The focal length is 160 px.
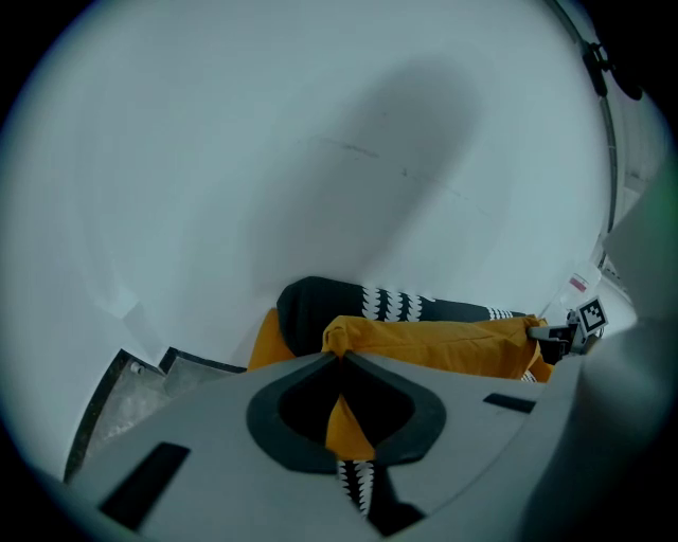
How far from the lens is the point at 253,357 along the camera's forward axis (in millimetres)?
292

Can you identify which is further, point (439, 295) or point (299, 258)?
point (439, 295)

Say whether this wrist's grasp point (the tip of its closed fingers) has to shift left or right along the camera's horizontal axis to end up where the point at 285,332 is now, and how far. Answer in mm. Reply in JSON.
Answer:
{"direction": "left", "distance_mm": 121}

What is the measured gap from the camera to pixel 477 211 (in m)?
0.33

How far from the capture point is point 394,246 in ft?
1.18

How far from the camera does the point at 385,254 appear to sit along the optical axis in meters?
0.37

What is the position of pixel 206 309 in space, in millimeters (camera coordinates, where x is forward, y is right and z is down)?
(382, -381, 110)

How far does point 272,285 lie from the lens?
0.37m

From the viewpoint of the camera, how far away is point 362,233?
1.102ft

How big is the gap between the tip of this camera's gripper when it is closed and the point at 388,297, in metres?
0.31

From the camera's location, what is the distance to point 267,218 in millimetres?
295

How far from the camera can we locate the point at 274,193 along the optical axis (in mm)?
272

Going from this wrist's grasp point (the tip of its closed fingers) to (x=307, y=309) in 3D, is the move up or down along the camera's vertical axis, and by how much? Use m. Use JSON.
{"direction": "down", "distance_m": 0.030}

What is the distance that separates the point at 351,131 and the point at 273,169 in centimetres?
15.6

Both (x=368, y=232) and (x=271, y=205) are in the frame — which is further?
(x=368, y=232)

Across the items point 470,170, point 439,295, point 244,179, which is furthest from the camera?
point 439,295

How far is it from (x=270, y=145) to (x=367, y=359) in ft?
1.11

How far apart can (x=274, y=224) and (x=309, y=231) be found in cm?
7.2

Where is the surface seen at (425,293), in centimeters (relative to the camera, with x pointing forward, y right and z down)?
(44.6, 26.6, 6.6)

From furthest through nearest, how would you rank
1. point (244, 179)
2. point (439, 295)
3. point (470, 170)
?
point (439, 295) → point (470, 170) → point (244, 179)

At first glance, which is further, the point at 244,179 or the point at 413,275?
the point at 413,275

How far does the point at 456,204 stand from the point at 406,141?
7.58 inches

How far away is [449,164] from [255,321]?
2.088ft

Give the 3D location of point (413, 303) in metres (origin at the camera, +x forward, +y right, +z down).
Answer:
(0.406, 0.207, 0.086)

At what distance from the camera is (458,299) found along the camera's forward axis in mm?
482

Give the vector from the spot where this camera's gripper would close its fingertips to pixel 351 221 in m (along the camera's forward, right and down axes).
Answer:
(0.211, 0.020, -0.157)

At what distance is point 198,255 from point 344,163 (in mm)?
378
